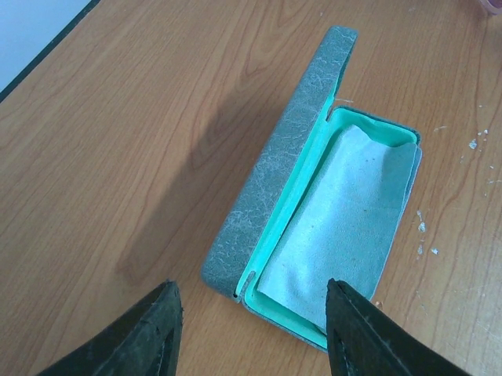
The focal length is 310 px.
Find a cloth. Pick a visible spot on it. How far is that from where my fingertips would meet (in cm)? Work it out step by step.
Where the fingertips would meet: pixel (252, 301), depth ≈ 9.5 cm
Cloth: pixel (339, 234), depth ≈ 20.1 cm
Forward = object depth - fingertip depth = 20.1 - 9.5 = 10.6 cm
Right of the fingertips ≈ 5.8 cm
Down from the fingertips ≈ -0.5 cm
Straight-line distance = √(forward² + right² + down²) = √(10.6² + 5.8² + (-0.5)²) = 12.1 cm
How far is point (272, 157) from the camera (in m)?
0.139
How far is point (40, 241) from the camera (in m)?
0.220
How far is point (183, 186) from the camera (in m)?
0.231
